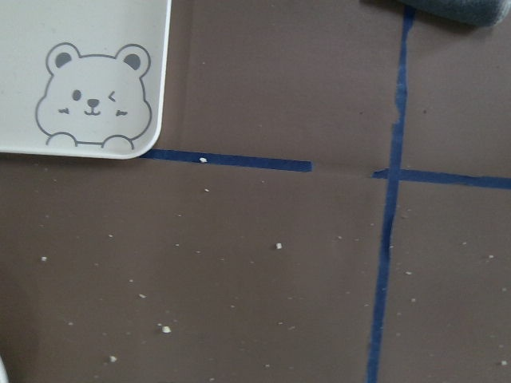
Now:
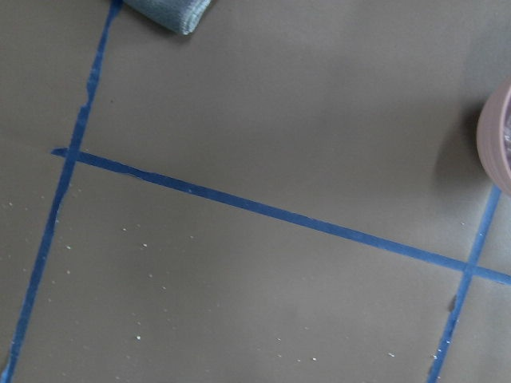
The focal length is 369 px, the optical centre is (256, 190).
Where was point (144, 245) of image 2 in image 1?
[491, 256]
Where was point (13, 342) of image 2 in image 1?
out of view
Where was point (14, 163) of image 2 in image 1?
[336, 194]
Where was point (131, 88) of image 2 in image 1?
[442, 94]
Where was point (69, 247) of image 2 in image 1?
[408, 273]
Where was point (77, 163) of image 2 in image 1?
[400, 182]
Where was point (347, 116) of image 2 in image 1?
out of view
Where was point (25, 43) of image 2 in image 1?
[326, 74]
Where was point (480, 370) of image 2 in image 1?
out of view
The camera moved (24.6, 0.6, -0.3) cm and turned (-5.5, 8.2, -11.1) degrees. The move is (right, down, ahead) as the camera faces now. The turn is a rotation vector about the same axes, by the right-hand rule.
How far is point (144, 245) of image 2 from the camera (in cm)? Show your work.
Match in image 1: (491, 256)
Lens distortion: small
Without the rotation = (491, 256) rotated by (5.5, -8.2, 11.1) degrees = (408, 252)
Disparity in x = 408 - 144 = 264 px
Pixels from centre = 408 - 256 = 152 px
Depth = (focal length × move right - pixels from centre × move ahead) / disparity = (369 × 24.6 - 152 × (-0.3)) / 264 = (9077.4 - (-45.6)) / 264 = 9123 / 264 = 34.6 cm
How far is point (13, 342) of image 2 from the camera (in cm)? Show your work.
Match in image 1: out of view, so can't triangulate
Depth by eye ≈ 34.7 cm
